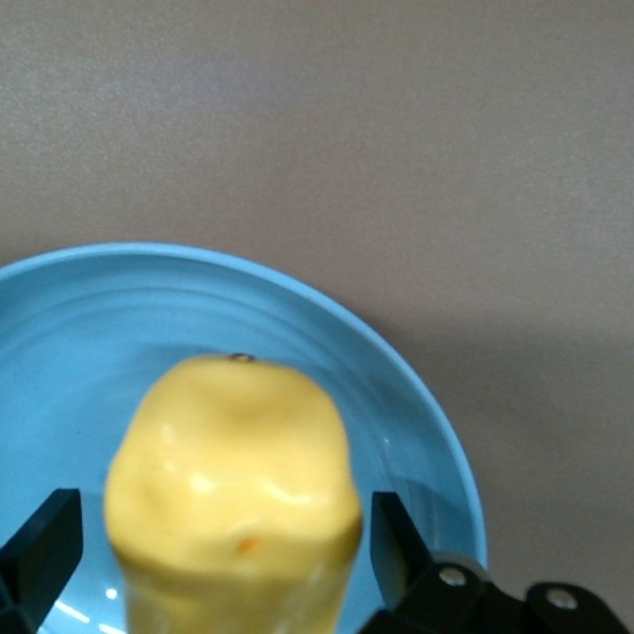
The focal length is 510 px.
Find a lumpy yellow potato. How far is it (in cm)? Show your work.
Location: (234, 495)
Endpoints: (105, 494), (358, 494)
Apparent size = 358 - 105 = 253 px
Real size ~ 6.9 cm
Depth = focal length * real size / apparent size = 510 * 6.9 / 253 = 13.9 cm
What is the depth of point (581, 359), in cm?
16.2
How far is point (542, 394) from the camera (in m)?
0.164
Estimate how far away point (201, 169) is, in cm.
15.4
